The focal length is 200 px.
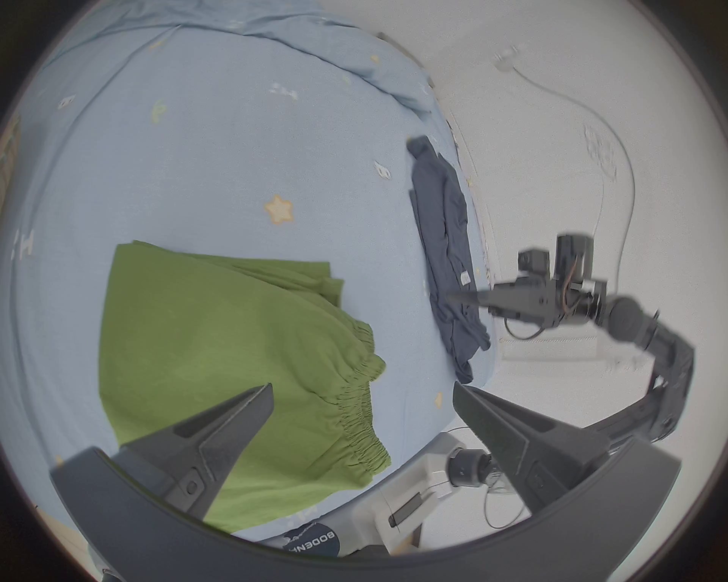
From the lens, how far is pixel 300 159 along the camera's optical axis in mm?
241

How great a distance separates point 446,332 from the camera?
0.396 m

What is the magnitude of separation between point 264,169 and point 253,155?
0.024 meters

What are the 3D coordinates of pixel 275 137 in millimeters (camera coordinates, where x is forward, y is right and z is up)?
(218, -124, 215)

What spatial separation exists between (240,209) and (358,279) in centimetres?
17.4

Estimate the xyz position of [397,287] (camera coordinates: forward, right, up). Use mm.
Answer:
(330, 57, 7)

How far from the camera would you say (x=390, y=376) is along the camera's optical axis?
295mm

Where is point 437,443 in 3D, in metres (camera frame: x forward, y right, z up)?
(0.356, 0.164, -0.343)

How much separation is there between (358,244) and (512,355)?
71.3 cm

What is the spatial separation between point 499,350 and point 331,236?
0.736 m

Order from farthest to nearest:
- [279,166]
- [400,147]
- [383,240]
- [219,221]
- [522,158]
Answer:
[522,158] → [400,147] → [383,240] → [279,166] → [219,221]

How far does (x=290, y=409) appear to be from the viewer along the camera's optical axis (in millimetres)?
174

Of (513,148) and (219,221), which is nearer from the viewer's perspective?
(219,221)

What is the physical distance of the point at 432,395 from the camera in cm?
36.0

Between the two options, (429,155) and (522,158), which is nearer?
(429,155)

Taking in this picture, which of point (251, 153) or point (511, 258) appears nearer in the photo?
point (251, 153)

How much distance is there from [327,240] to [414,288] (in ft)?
0.620

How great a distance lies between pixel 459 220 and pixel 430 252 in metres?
0.231

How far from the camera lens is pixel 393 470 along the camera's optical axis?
275 mm

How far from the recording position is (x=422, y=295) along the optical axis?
37.3 centimetres

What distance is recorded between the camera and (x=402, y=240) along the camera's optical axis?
0.357 metres

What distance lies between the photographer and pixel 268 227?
8.11 inches

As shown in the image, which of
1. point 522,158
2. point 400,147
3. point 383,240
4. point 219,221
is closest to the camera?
point 219,221
